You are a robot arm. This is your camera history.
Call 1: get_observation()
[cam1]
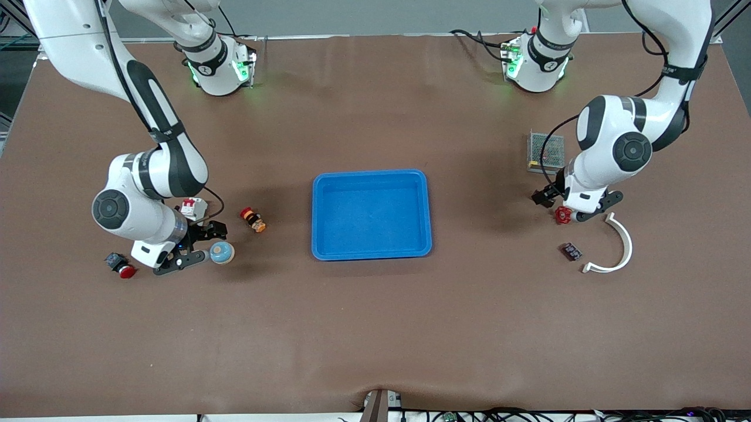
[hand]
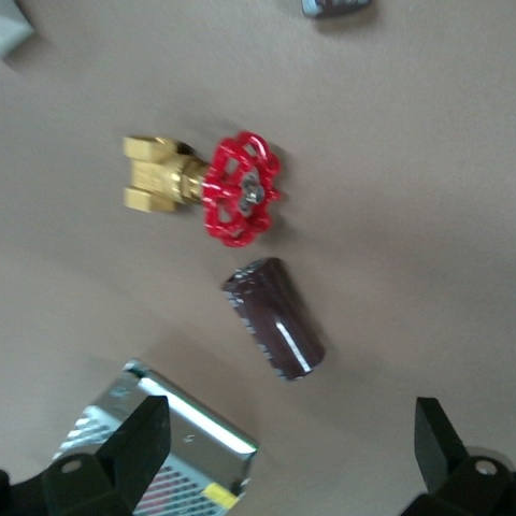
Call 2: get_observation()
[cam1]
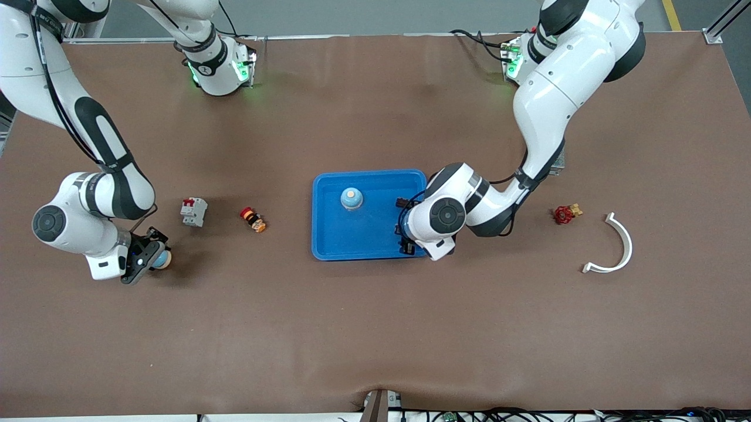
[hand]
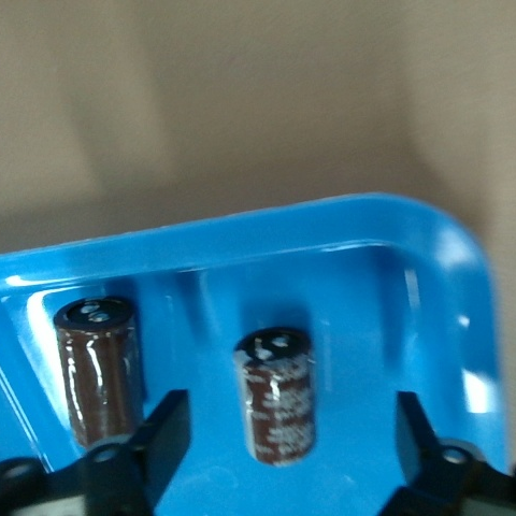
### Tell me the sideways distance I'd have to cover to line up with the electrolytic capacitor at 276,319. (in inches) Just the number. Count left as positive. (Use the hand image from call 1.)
0.4

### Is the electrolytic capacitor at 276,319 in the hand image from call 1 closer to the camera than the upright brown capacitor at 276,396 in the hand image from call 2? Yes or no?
No.

